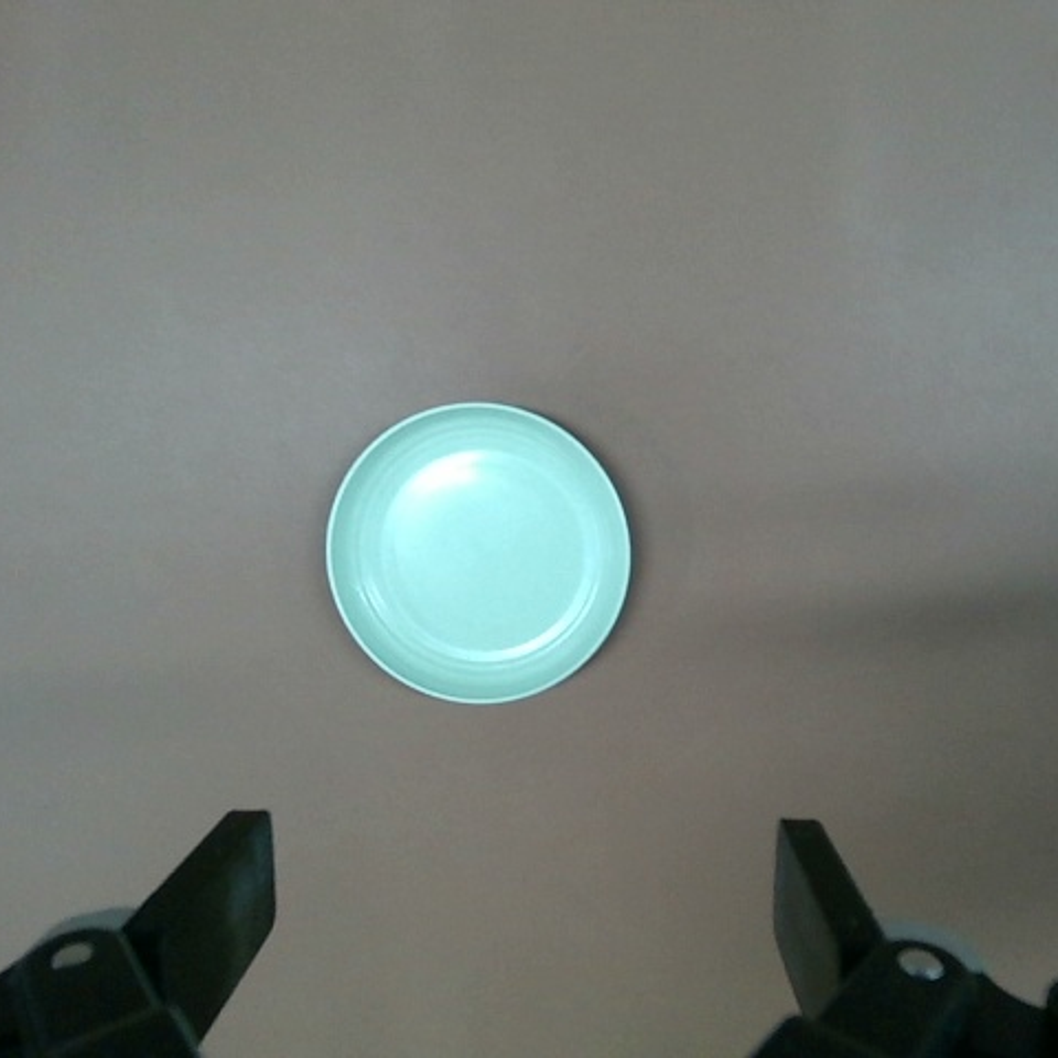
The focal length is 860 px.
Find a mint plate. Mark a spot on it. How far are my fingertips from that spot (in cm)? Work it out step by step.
Where the fingertips would meet: at (526, 860), depth ~ 16.4 cm
Mint plate: at (479, 552), depth ~ 57.8 cm
Ahead = object depth - fingertip depth = 57.8 - 16.4 = 41.4 cm
Right of the fingertips ~ -5.7 cm
Down from the fingertips ~ -5.3 cm
Straight-line distance = sqrt(ahead**2 + right**2 + down**2) = sqrt(41.4**2 + (-5.7)**2 + (-5.3)**2) = 42.1 cm
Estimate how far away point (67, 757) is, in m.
0.608
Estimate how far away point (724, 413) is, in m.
0.571
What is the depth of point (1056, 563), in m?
0.581
